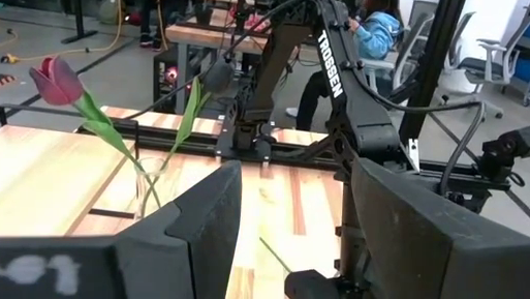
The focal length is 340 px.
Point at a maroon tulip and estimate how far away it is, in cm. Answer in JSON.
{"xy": [59, 86], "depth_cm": 31.5}
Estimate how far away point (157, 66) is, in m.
2.56
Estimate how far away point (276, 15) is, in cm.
53.9
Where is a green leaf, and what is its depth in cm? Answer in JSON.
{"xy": [96, 127], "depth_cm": 37.3}
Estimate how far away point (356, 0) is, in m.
2.09
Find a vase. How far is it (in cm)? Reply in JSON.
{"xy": [147, 201], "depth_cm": 51.7}
